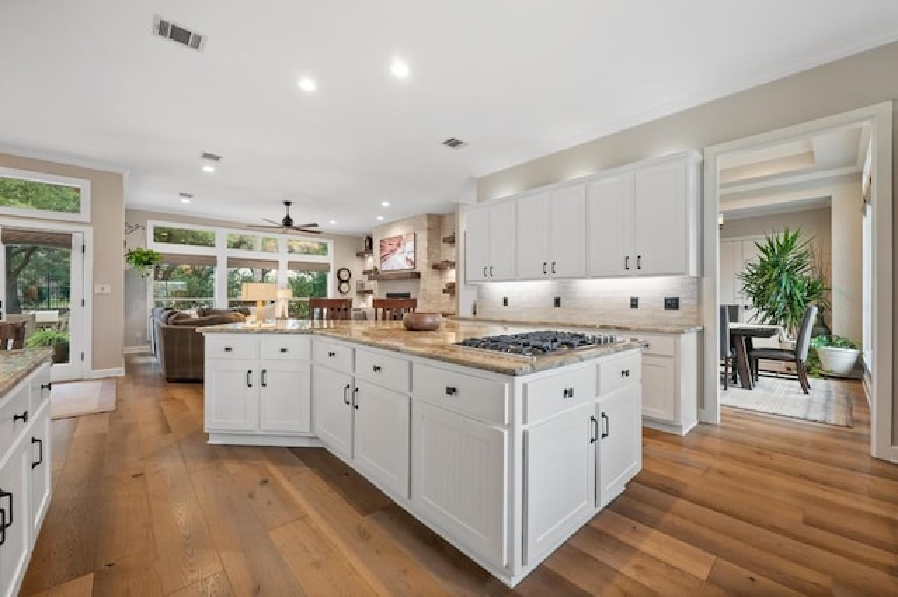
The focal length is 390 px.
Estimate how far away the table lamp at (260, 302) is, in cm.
306.2
